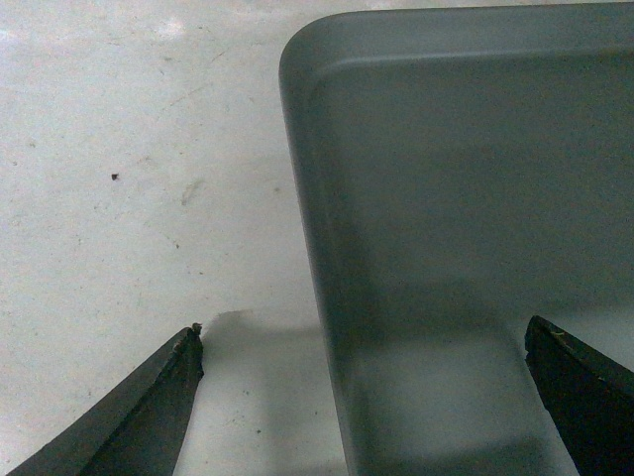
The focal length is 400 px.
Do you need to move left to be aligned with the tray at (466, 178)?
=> no
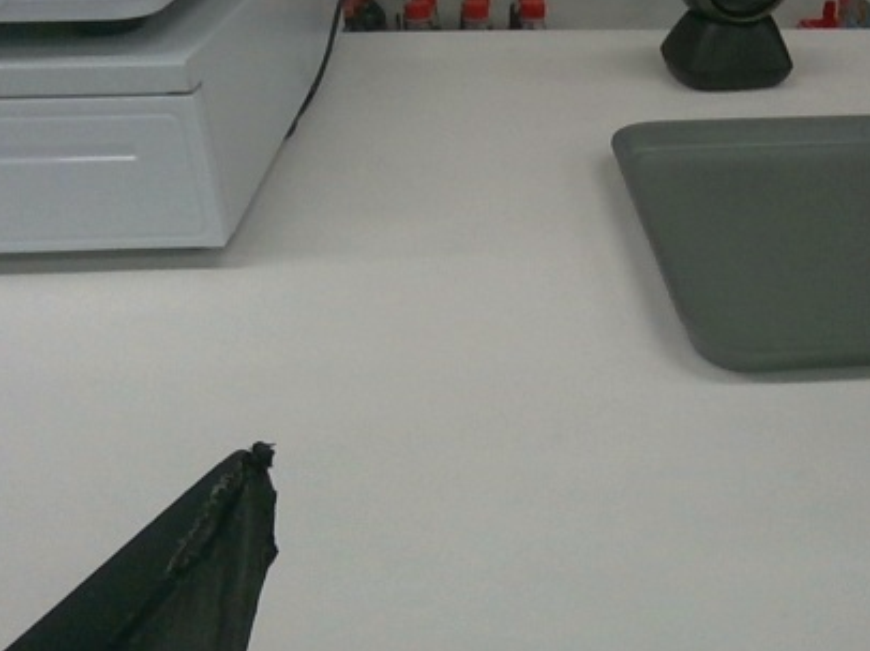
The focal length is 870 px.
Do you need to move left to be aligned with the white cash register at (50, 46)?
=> yes
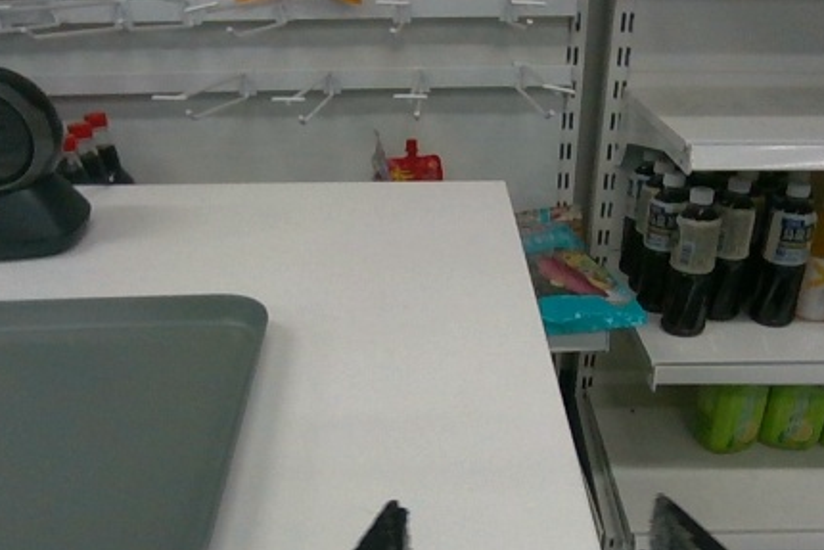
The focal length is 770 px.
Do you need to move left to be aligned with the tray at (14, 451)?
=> yes
